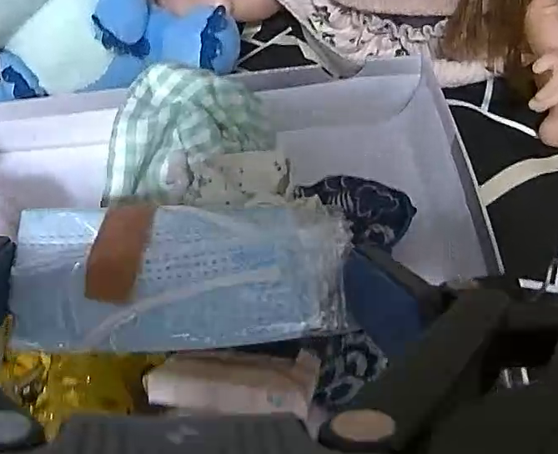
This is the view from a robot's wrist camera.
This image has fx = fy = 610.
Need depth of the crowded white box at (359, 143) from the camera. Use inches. The crowded white box at (359, 143) lies at roughly 10.5 inches from the camera.
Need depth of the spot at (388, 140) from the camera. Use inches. The spot at (388, 140) lies at roughly 10.4 inches from the camera.
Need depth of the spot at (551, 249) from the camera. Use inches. The spot at (551, 249) lies at roughly 9.0 inches from the camera.
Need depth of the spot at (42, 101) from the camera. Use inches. The spot at (42, 101) lies at roughly 10.7 inches from the camera.
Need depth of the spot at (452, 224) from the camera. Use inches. The spot at (452, 224) lies at roughly 8.8 inches from the camera.
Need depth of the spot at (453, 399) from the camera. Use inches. The spot at (453, 399) lies at roughly 2.8 inches from the camera.
